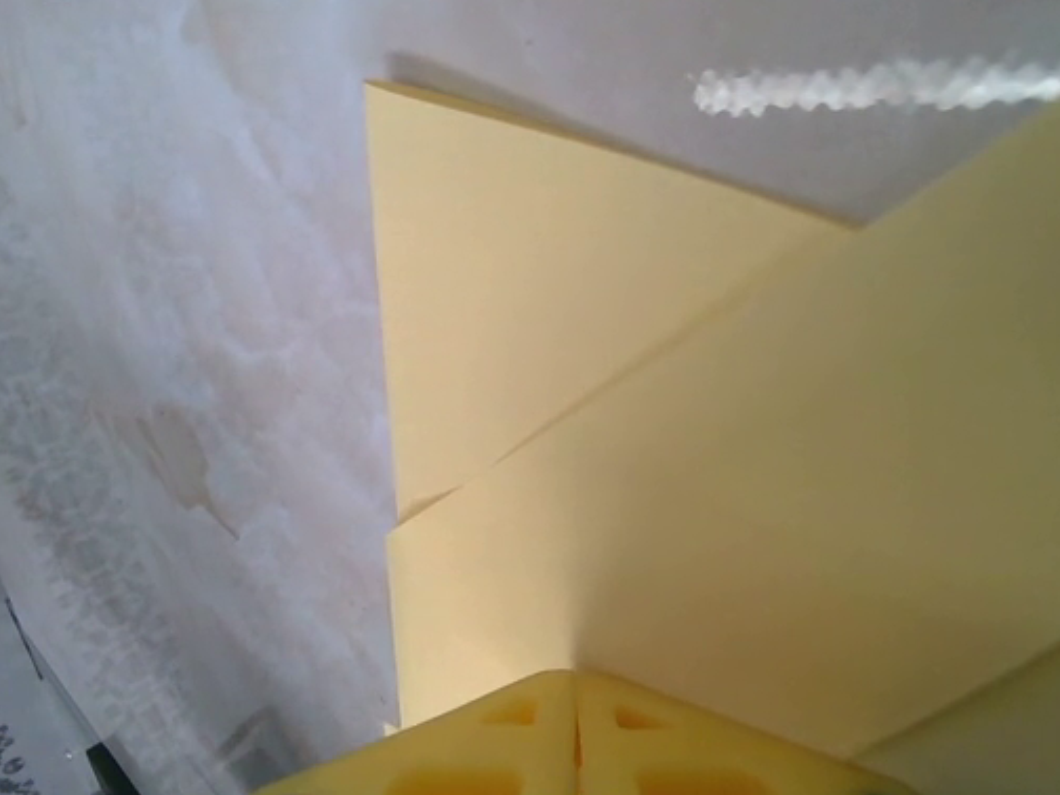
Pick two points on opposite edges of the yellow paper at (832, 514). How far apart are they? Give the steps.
Physical size ~ 3.2 cm
Edge pixels: (713, 318), (947, 703)
Apparent size = sqrt((947 - 713)**2 + (703 - 318)**2) = 451 px
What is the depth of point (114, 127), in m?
0.131
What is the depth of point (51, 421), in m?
0.252
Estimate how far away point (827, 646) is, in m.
0.064
